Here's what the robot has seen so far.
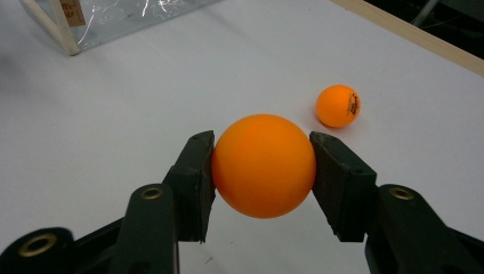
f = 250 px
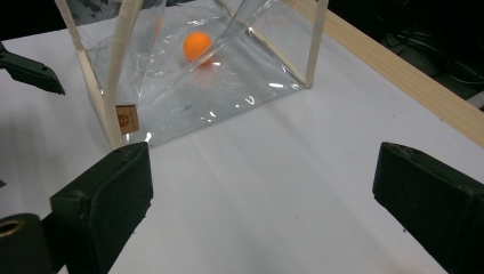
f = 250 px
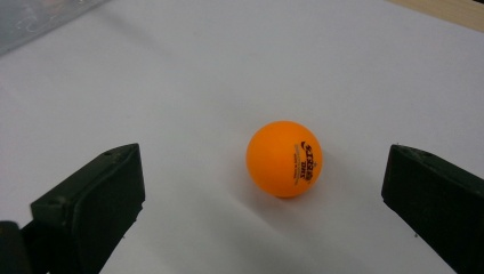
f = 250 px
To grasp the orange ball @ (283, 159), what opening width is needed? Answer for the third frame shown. ~1.5 in.
